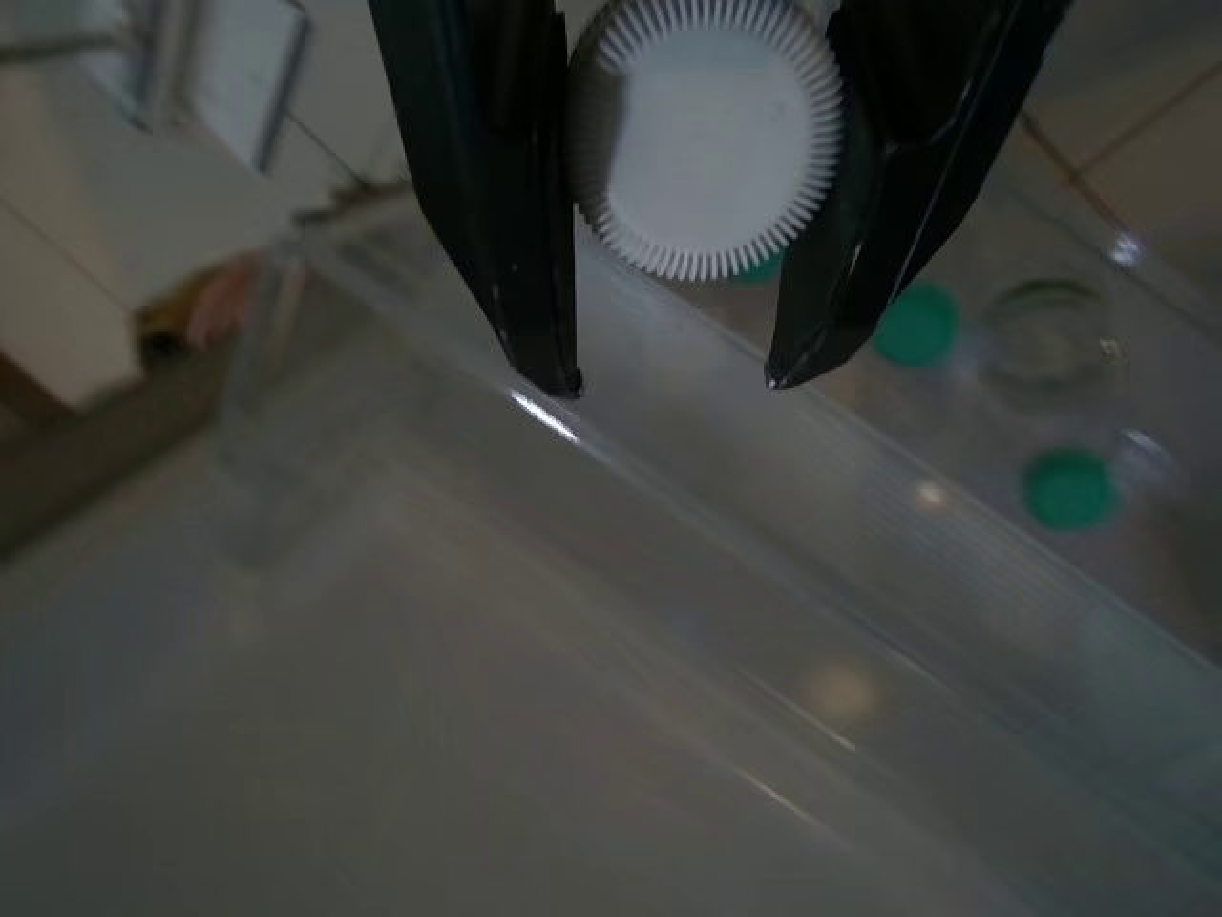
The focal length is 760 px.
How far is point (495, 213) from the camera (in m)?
0.073
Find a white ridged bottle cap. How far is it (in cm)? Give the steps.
Position in the image: (701, 132)
Opposite edges: (569, 140), (839, 140)
Size in pixels = 839 - 569 = 270 px
Physical size: about 2.7 cm
Depth = focal length * physical size / size in pixels = 760 * 2.7 / 270 = 7.6 cm
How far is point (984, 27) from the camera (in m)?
0.062
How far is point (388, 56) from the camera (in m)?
0.066
